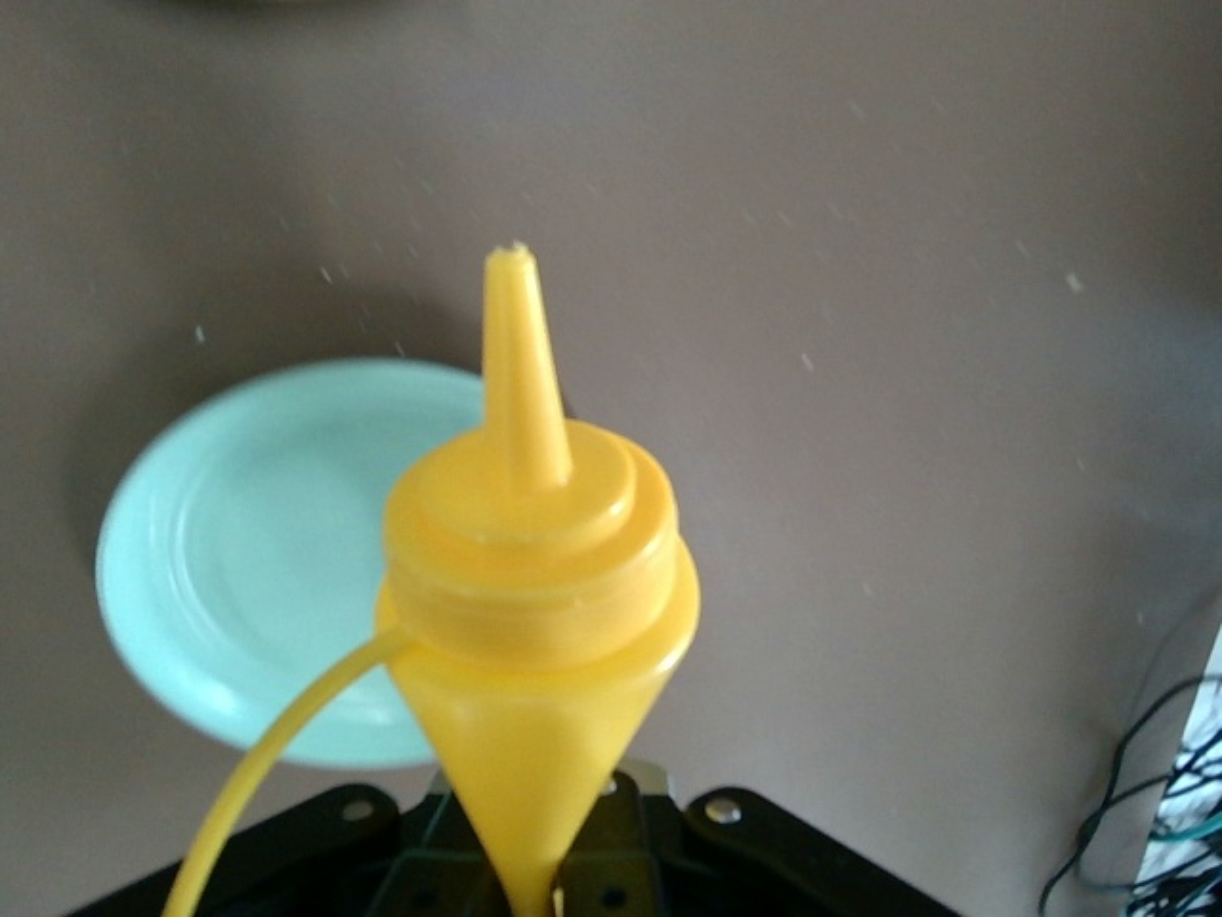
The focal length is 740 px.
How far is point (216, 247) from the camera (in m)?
0.23
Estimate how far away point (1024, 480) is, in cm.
38.0
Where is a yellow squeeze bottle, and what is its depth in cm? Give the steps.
Pixel: (541, 593)
Endpoints: (406, 643), (675, 504)
Apparent size = √((675 − 406)² + (643 − 504)²) = 303 px
Real size ≈ 4.3 cm
Distance from the camera = focal length × real size / apparent size = 740 × 4.3 / 303 = 10.5 cm
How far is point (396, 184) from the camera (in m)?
0.23
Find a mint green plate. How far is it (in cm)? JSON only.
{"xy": [239, 549], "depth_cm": 28.5}
